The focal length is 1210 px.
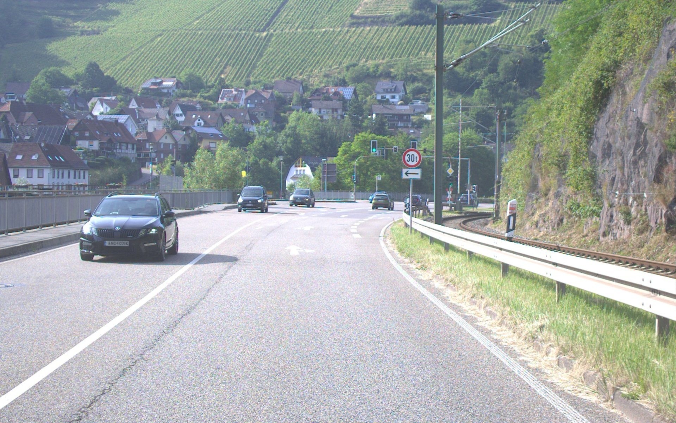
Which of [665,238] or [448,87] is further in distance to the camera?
[448,87]

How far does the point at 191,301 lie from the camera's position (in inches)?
664

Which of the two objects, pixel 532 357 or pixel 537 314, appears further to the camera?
pixel 537 314

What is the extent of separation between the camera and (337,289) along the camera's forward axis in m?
19.0

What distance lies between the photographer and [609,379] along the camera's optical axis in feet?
29.6

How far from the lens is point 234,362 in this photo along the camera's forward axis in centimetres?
1080

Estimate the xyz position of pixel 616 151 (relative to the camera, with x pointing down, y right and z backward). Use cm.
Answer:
(-206, 1036, -4454)

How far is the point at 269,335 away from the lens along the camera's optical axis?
1303cm

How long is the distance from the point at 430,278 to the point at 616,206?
2219 cm

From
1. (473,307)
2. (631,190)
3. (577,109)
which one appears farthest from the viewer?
(577,109)

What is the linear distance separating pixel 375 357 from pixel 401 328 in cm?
232

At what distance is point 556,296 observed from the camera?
13847mm

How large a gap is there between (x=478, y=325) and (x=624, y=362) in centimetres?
501

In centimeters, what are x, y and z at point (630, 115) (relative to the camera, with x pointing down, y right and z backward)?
(-332, 1071, -4389)

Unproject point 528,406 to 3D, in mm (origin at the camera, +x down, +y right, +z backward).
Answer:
(1421, 1387, -8680)

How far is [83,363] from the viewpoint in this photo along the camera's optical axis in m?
10.8

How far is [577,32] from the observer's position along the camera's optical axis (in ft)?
205

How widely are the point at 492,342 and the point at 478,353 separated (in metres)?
0.73

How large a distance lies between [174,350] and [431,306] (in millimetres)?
5312

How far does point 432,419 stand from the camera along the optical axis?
8222 mm

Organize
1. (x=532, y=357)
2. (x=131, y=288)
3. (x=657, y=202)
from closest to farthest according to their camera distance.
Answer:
1. (x=532, y=357)
2. (x=131, y=288)
3. (x=657, y=202)

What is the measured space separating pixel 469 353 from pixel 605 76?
36.0 meters

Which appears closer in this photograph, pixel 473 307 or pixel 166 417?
pixel 166 417
